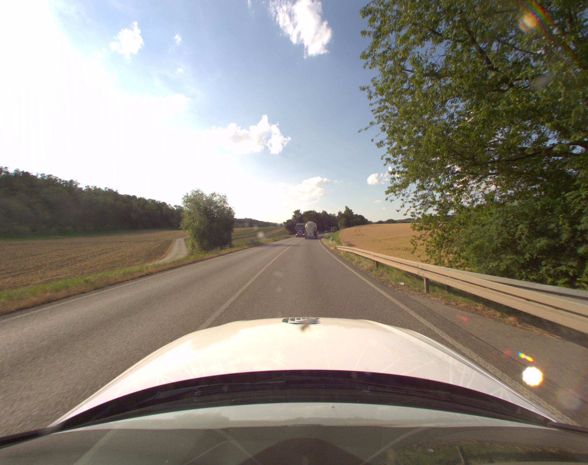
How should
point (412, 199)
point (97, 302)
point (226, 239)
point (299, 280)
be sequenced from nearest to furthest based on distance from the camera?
point (97, 302) < point (299, 280) < point (412, 199) < point (226, 239)

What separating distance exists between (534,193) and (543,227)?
86.1 inches

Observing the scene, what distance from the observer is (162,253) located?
39.4 m

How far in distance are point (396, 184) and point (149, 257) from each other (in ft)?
115

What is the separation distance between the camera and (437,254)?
1201cm

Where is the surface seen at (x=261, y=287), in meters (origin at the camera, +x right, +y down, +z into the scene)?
(-0.92, 1.50, 6.39)

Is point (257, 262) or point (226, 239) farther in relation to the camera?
point (226, 239)

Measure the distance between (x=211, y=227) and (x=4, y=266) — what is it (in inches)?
1056

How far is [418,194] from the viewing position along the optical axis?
1173 cm

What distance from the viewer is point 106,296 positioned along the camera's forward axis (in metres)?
5.81

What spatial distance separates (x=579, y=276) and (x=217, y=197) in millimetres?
32714

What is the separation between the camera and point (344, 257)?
14.0 metres

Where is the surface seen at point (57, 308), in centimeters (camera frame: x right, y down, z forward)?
(-498, 158, 491)

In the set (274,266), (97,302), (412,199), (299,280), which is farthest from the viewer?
(412,199)

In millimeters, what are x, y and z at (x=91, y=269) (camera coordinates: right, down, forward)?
(-21627, 3899, 24778)

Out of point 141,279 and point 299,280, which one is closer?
point 299,280

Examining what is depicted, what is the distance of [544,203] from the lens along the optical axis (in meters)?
5.88

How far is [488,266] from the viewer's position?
679cm

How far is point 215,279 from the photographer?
25.1ft

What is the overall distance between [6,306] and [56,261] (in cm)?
4148

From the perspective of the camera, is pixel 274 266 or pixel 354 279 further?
pixel 274 266

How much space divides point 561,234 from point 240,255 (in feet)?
49.5

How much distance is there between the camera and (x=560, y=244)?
17.7ft
